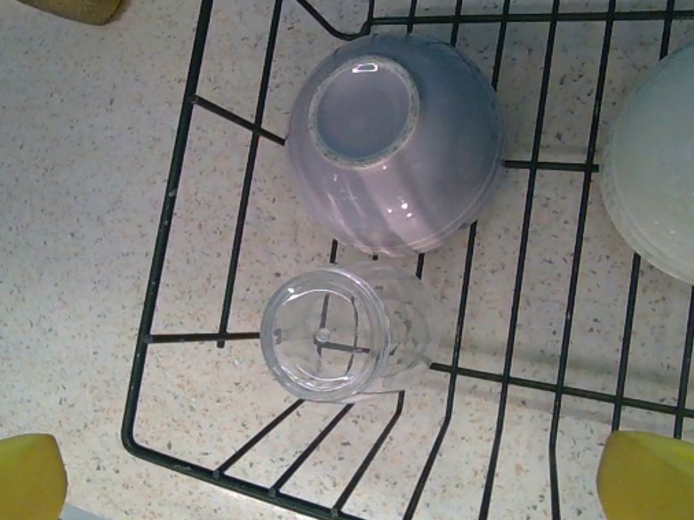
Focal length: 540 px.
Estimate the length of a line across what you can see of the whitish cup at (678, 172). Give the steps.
True size ≈ 9.5 cm
Edge pixels: (678, 50), (678, 279)
Size in the image = 279 − 50 = 229 px
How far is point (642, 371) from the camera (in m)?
0.27
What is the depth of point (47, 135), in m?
0.43
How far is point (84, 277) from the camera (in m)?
0.40
